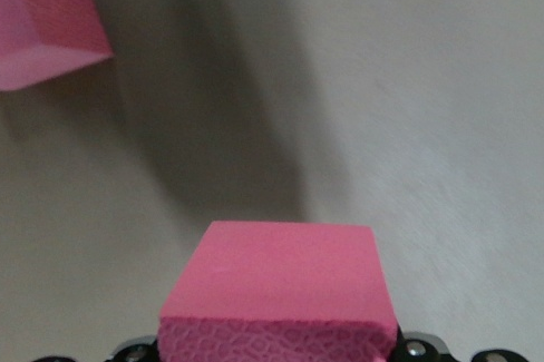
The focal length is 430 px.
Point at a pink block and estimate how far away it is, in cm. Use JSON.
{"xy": [280, 324], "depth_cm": 10.6}
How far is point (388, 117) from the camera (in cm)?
23.2
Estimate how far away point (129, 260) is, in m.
0.24
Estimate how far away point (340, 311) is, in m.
0.11
